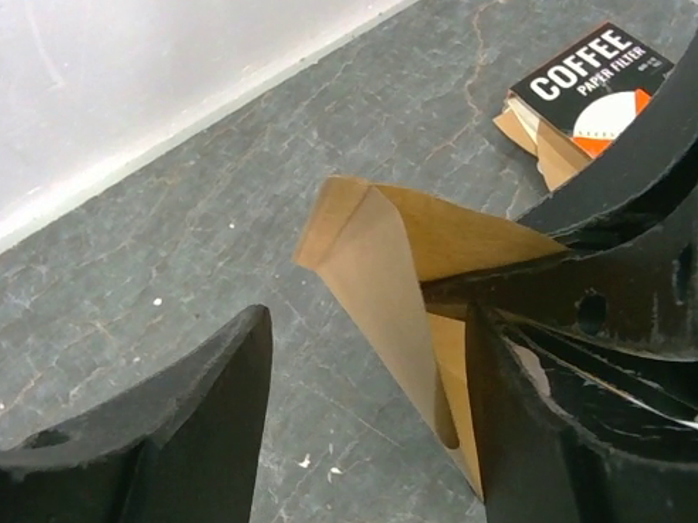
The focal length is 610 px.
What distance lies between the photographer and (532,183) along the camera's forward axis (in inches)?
22.35

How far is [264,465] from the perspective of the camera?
0.493 meters

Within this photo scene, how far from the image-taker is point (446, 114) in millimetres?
616

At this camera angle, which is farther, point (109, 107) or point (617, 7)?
point (617, 7)

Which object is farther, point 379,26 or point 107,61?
point 379,26

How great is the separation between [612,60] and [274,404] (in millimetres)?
430

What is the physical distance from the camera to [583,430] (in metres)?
0.075

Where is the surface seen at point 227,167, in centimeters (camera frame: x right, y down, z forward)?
(-12.3, -9.6, 62.7)

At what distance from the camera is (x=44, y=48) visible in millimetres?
528

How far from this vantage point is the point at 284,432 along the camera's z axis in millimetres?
502

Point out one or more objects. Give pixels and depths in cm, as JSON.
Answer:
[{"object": "coffee filter box", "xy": [590, 84], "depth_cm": 54.0}]

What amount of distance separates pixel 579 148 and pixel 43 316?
1.669 feet

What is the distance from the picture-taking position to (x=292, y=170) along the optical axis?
61.4 cm

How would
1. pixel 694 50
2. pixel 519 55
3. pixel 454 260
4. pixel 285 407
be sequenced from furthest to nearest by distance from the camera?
1. pixel 519 55
2. pixel 285 407
3. pixel 454 260
4. pixel 694 50

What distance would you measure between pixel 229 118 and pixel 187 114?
44 mm

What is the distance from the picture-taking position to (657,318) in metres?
0.087

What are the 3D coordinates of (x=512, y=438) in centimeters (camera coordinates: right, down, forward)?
(2.7, 2.9, 9.9)

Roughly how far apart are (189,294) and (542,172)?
342 millimetres
